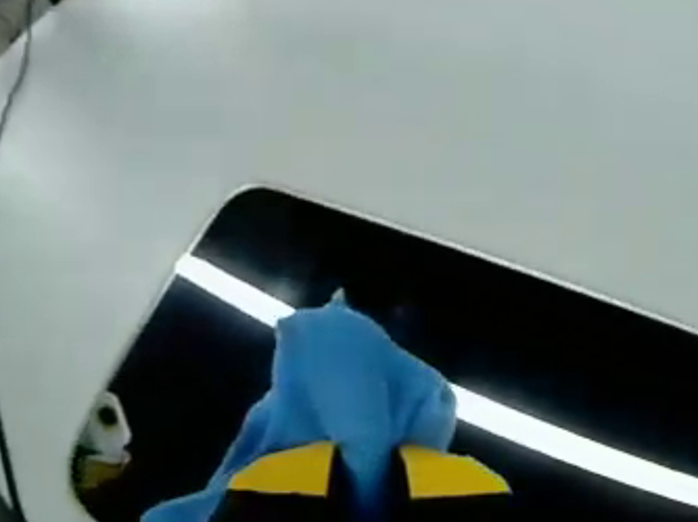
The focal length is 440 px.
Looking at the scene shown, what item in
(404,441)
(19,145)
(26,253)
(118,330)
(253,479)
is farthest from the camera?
(19,145)

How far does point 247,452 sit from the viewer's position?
0.124 m

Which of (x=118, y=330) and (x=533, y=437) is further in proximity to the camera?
(x=118, y=330)

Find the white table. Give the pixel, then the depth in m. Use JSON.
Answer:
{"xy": [492, 53], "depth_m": 0.215}

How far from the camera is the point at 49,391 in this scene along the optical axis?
0.163 metres

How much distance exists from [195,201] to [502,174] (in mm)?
139

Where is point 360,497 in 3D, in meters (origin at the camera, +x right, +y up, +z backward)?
(0.003, -0.058, -0.096)

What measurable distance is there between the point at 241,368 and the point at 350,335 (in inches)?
2.01

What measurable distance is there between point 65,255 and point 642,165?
28.8 centimetres

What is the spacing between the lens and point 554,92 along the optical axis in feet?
0.635

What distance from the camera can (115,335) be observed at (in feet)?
0.561

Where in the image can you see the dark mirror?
(575, 356)

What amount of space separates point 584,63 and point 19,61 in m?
0.570

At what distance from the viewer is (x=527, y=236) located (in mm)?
159

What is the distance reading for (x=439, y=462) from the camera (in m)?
0.096

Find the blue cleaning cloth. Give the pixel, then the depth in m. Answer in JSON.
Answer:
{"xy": [345, 391], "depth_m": 0.114}

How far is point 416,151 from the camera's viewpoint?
0.620 ft

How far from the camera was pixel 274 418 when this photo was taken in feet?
0.398

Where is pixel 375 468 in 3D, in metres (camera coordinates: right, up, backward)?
(0.007, -0.052, -0.102)

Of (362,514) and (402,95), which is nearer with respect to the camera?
(362,514)
